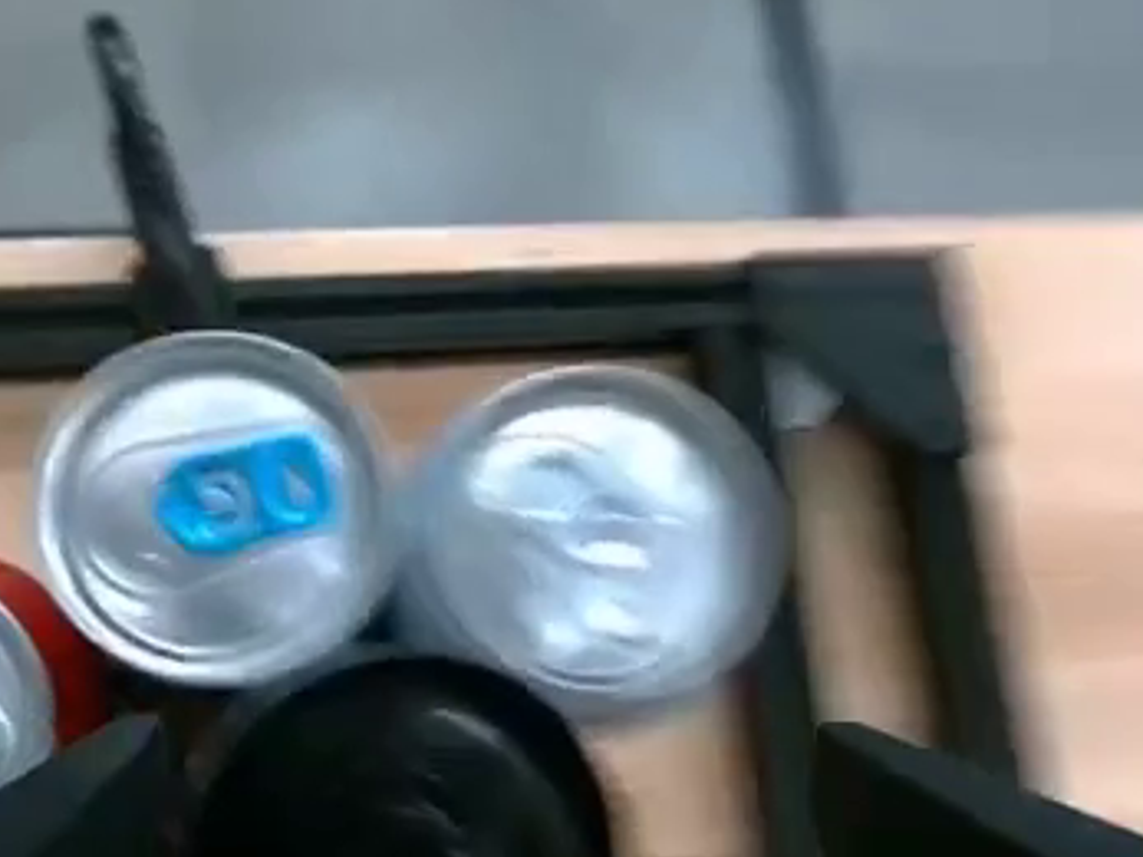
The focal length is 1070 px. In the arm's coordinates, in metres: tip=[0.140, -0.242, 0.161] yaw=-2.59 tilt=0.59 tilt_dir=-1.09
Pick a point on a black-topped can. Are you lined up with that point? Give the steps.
Black-topped can: at (396, 848)
Spot straight below the gripper: (494, 770)
Gap right in the picture ~ -0.012 m
Gap up in the picture ~ -0.010 m
Picture right, in the arm's axes = (cos(yaw), sin(yaw)) = (cos(-2.59), sin(-2.59)) = (-0.852, -0.524)
Picture up, in the arm's axes = (-sin(yaw), cos(yaw)) = (0.524, -0.852)
Move = gap right * picture right + gap up * picture up = -0.012 * (-0.852, -0.524) + (-0.010) * (0.524, -0.852) = (0.005, 0.015) m
New position = tip + move = (0.140, -0.242) + (0.005, 0.015) = (0.145, -0.227) m
Length of the move = sqrt(0.005**2 + 0.015**2) = 0.016 m
Lined up (within 0.02 m)? 0.016 < 0.02, so yes
